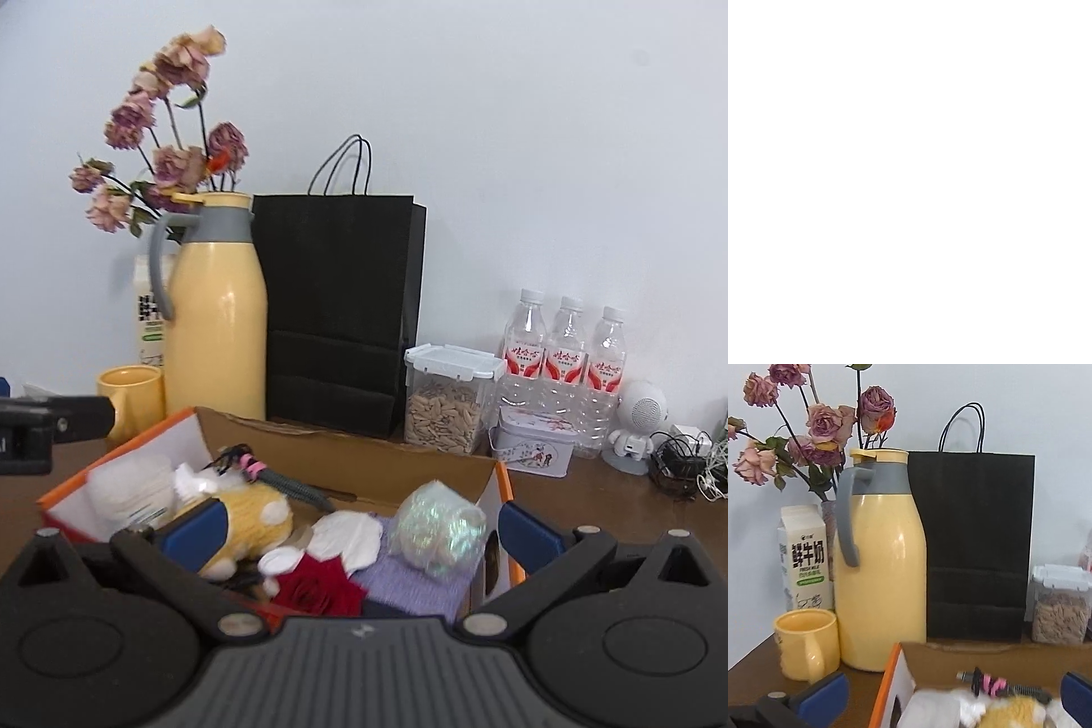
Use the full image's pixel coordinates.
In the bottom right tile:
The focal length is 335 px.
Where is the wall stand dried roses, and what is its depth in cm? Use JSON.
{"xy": [815, 406], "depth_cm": 40.7}
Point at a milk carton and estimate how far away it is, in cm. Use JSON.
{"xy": [806, 567], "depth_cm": 51.8}
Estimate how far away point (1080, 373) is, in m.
0.551
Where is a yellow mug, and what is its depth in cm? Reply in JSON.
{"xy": [806, 647], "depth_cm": 38.7}
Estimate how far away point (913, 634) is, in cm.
48.4
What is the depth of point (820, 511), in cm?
55.2
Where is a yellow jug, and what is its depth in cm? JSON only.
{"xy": [880, 571], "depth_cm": 43.0}
